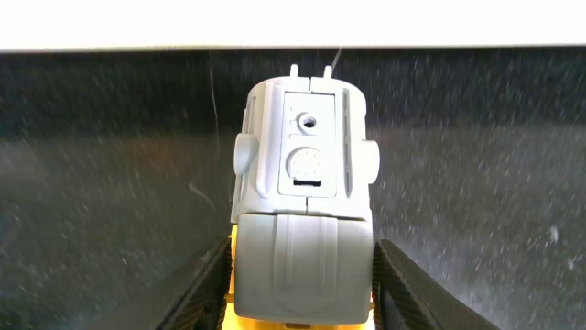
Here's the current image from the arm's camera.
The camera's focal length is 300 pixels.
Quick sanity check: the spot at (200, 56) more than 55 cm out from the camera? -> nope
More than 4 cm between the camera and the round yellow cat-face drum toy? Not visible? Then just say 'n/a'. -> n/a
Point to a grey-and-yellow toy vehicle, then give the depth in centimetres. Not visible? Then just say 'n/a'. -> (307, 174), 9 cm
